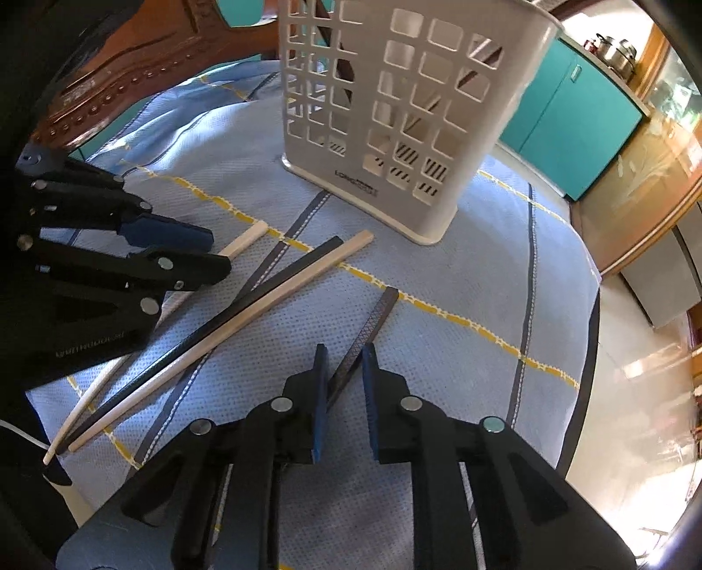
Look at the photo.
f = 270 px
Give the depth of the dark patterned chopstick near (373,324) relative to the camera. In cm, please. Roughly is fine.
14 cm
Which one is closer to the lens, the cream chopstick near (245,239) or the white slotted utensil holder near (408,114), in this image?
the white slotted utensil holder
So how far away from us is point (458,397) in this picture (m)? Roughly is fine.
0.12 m
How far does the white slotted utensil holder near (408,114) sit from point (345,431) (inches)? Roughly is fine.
6 in
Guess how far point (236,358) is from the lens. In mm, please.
118 mm
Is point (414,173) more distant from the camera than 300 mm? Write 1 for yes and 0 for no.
0
